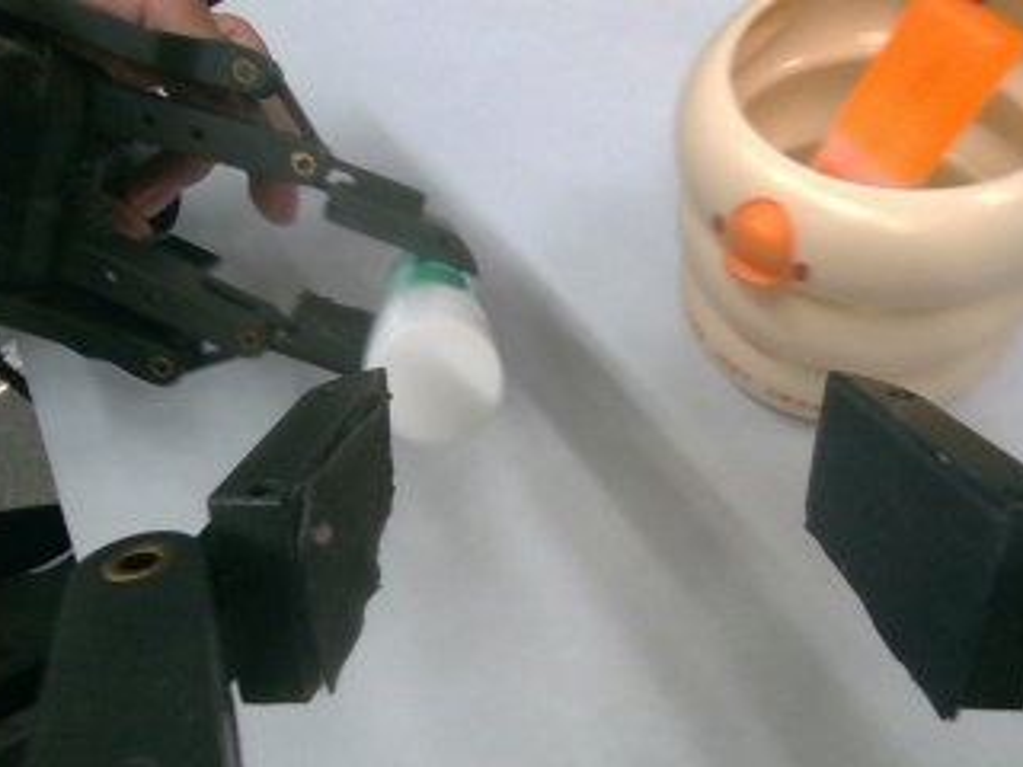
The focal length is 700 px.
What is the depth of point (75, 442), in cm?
28.1
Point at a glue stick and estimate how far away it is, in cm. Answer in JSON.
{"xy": [433, 346], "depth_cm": 16.4}
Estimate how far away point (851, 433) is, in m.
0.092
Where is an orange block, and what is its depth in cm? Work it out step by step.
Location: (941, 68)
Endpoints: (872, 68), (965, 130)
Apparent span = √((965 − 872)² + (130 − 68)²) = 112 px
Physical span ≈ 2.6 cm
Distance from the camera = focal length × physical span / apparent span = 700 × 2.6 / 112 = 16.2 cm
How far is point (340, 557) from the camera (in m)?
0.079
